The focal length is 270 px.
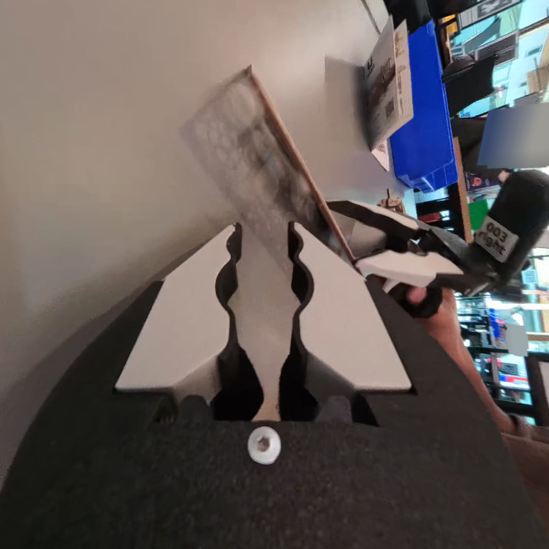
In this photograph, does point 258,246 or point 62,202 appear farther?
point 258,246

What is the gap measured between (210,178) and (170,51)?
6.9 cm

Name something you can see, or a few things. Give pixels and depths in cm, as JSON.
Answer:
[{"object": "blue crate", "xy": [425, 105], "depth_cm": 51.3}]

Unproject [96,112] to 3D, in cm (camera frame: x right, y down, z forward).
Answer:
(-7.5, -6.8, 10.8)

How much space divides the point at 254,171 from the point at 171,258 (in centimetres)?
9.5

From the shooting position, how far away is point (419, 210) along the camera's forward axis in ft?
5.84

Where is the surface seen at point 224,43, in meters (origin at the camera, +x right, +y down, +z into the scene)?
(-0.034, -0.157, 0.174)

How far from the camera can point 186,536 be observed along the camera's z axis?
42mm

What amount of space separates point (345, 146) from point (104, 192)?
316 mm

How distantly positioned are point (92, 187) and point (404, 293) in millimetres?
237

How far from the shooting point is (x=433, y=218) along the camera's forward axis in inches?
98.88

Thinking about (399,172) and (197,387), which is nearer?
(197,387)

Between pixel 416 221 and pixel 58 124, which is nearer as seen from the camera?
pixel 58 124

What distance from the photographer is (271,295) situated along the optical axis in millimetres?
195

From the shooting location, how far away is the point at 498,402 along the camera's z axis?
0.60 metres

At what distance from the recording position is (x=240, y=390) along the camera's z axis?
0.16 meters

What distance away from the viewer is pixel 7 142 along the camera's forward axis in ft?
0.28

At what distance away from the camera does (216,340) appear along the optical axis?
75mm
